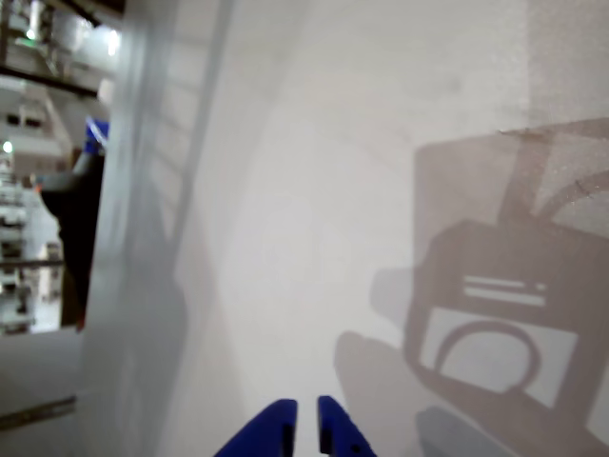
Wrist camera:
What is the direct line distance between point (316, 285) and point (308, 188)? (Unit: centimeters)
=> 3.8 cm
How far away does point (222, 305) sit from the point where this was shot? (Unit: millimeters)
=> 180 mm
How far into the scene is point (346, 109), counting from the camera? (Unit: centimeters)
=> 11.3 cm
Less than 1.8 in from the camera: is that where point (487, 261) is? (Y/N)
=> N
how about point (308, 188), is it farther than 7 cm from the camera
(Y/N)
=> Y
